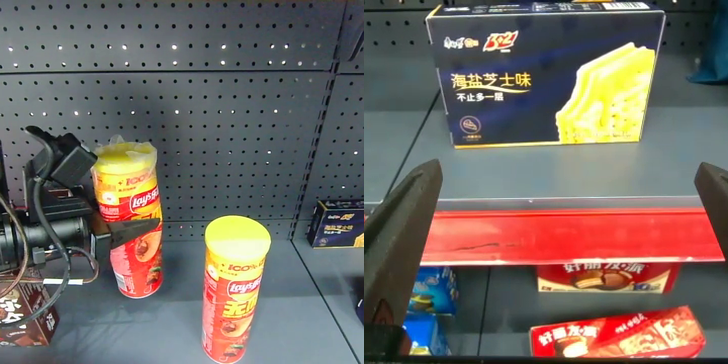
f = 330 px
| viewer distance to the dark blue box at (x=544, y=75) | 24.0 centimetres |
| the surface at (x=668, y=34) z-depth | 42.5 centimetres |
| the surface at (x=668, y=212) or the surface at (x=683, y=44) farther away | the surface at (x=683, y=44) |
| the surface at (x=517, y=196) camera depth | 23.3 centimetres |
